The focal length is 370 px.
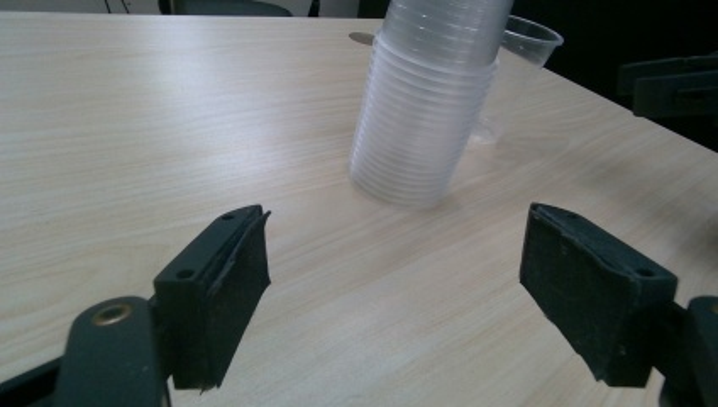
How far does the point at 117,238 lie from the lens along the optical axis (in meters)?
0.18

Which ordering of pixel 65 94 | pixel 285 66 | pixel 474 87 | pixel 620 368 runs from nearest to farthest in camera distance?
pixel 620 368
pixel 474 87
pixel 65 94
pixel 285 66

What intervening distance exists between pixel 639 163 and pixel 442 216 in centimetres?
25.5

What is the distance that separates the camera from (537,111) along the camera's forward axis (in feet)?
1.36

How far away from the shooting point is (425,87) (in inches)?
7.33

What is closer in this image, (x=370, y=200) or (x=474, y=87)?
(x=474, y=87)

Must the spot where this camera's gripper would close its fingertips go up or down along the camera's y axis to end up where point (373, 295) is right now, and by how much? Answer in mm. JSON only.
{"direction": "down", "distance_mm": 38}

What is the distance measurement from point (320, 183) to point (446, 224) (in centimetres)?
8.5

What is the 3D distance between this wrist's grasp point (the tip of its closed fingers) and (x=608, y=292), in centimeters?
5.9

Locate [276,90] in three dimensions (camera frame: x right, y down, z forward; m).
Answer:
(-0.074, -0.101, 0.328)

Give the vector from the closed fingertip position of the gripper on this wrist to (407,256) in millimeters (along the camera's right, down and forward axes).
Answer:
(17, 22, 94)

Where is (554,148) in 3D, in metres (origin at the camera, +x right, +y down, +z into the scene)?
(0.186, -0.053, 0.349)

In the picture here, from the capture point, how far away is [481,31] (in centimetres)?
17.5

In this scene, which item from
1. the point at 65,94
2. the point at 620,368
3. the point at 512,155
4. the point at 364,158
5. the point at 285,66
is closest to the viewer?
the point at 620,368

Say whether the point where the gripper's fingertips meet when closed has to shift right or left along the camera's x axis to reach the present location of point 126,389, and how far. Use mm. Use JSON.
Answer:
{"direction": "left", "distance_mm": 41}

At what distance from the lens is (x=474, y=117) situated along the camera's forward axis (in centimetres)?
21.1

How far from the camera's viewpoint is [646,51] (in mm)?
586

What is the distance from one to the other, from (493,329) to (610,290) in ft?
0.41

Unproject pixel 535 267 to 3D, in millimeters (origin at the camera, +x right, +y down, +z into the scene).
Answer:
(44, 16, 92)

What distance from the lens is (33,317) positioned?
14.5 cm

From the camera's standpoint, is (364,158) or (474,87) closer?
(474,87)

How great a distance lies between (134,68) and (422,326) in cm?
31.2

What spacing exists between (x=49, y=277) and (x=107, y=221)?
1.45 inches

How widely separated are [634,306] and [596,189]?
0.934 ft

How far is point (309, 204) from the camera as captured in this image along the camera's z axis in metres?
0.23

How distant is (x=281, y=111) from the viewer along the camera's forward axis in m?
0.30

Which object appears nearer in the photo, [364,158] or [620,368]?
[620,368]
